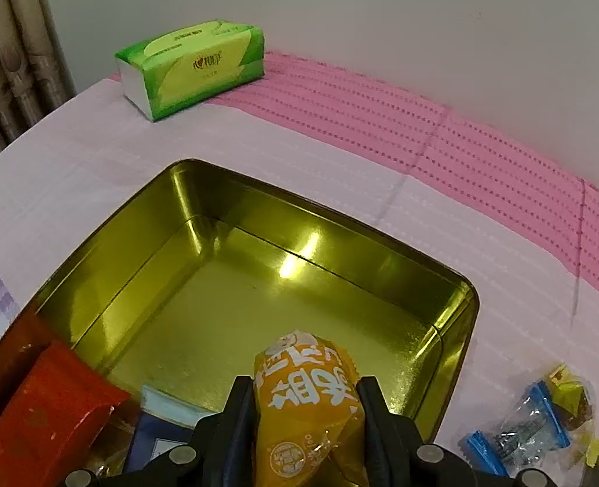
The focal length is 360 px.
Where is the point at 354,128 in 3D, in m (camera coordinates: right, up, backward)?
(0.048, 0.103, -0.304)

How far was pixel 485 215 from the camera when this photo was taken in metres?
0.24

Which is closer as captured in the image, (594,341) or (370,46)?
(594,341)

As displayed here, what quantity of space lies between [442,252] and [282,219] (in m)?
0.10

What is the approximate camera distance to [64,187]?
0.847 feet

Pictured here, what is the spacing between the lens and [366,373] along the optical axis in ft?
0.54

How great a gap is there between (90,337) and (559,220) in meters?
0.35

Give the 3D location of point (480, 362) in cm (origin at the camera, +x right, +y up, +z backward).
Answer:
(9.9, -6.2, -16.9)

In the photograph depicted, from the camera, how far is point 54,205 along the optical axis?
0.24m

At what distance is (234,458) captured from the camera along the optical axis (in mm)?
73

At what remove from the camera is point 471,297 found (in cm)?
14.0

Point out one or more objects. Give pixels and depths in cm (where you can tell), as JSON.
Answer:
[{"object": "orange packet", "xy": [305, 412], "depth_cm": 8.8}, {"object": "blue cracker pack", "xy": [160, 432], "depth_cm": 12.9}, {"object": "clear-wrapped snacks", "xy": [557, 441]}]

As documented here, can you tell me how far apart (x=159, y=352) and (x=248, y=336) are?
0.159ft

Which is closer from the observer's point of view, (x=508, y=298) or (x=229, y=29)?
(x=508, y=298)

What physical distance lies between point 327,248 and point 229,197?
62mm

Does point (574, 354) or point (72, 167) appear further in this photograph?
point (72, 167)

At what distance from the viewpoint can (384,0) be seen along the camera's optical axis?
0.30m

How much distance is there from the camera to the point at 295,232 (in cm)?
19.1
